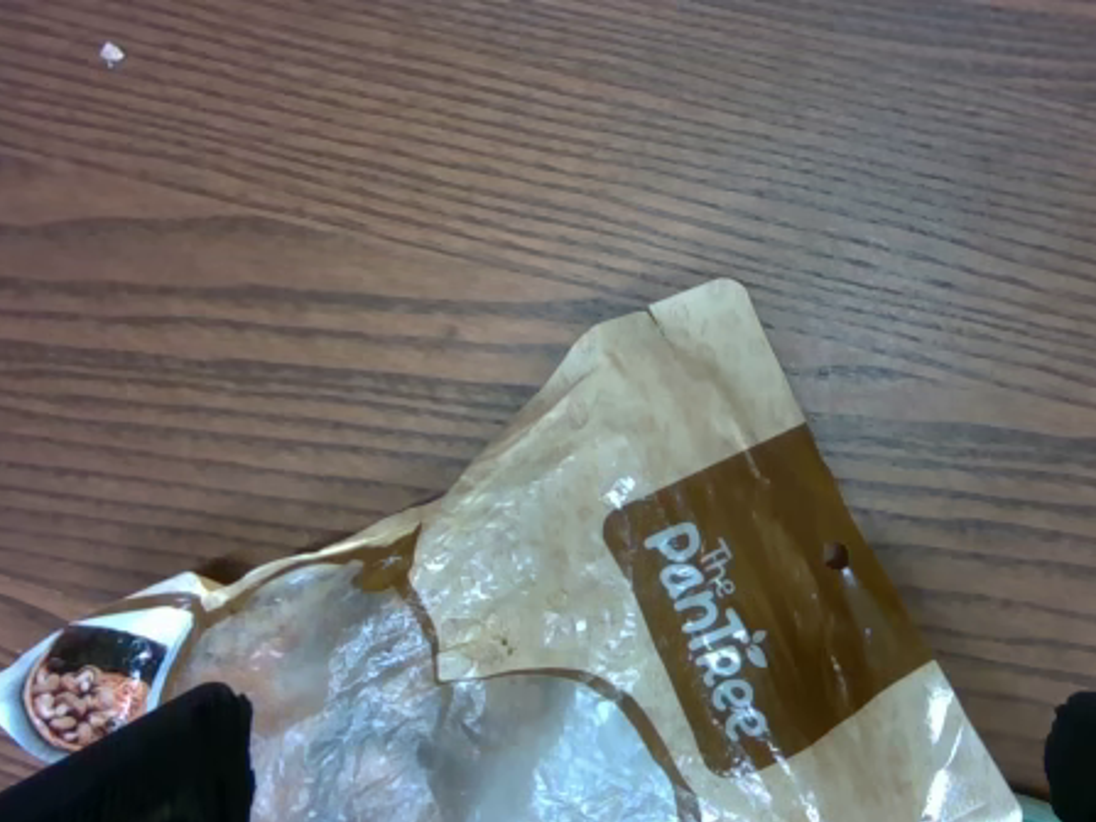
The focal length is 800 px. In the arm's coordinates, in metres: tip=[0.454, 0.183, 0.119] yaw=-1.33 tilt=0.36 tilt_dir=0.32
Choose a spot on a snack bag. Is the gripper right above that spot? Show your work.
Snack bag: at (592, 678)
Going straight down, the gripper lands at: (682, 560)
Error right in the image ≈ -0.022 m
Error up in the image ≈ -0.031 m
Image right, in the arm's axes = (cos(yaw), sin(yaw)) = (cos(-1.33), sin(-1.33)) = (0.238, -0.971)
Image up, in the arm's axes = (-sin(yaw), cos(yaw)) = (0.971, 0.238)
Move = error right × image right + error up × image up = -0.022 × (0.238, -0.971) + (-0.031) × (0.971, 0.238) = (-0.035, 0.014) m
New position = tip + move = (0.454, 0.183) + (-0.035, 0.014) = (0.419, 0.197) m
Length of the move = √((-0.035)² + 0.014²) = 0.038 m
Lined up (within 0.02 m)? 0.038 ≥ 0.02, so no
